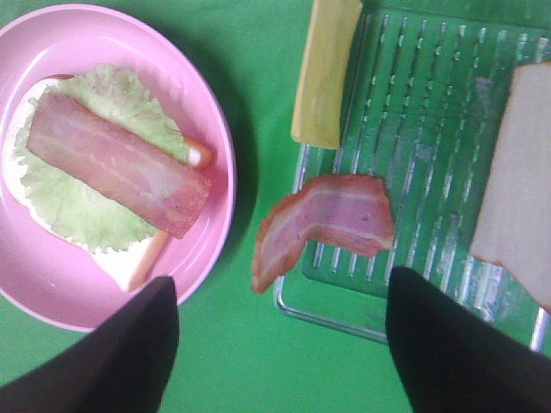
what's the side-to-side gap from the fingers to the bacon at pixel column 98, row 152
11 cm left.

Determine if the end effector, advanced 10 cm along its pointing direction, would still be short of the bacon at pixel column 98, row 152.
Yes.

